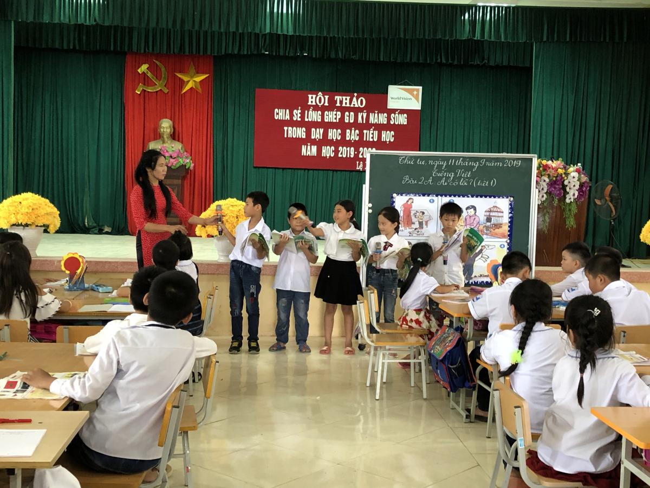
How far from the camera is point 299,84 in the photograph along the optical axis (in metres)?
11.6

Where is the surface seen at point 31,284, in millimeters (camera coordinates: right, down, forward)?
(-1515, 208, 3656)

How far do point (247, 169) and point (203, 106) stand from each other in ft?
4.05

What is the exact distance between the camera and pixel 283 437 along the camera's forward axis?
375 cm

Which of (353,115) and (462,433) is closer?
(462,433)

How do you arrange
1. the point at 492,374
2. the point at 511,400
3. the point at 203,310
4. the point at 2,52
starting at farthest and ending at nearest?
the point at 2,52, the point at 203,310, the point at 492,374, the point at 511,400

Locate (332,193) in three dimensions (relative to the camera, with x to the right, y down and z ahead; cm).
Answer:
(12, -84, 1188)

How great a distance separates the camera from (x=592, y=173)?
35.7ft

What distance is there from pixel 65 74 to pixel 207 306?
8.25 meters

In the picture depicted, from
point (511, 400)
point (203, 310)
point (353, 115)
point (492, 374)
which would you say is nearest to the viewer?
point (511, 400)

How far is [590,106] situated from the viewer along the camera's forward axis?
35.2ft

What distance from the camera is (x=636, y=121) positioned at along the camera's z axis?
1079cm

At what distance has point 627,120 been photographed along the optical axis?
1080cm

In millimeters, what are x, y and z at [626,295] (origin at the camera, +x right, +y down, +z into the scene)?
(1635, 278, 3848)

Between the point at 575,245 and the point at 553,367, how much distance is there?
6.42ft

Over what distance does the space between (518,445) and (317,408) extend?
79.7 inches

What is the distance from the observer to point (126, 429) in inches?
91.5

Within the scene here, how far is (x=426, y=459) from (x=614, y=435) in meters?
1.22

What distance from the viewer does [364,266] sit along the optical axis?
5.82m

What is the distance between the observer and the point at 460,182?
5.91 meters

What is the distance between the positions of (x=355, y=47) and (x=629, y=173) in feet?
15.2

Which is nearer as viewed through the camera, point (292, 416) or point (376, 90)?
point (292, 416)

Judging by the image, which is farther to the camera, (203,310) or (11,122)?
(11,122)
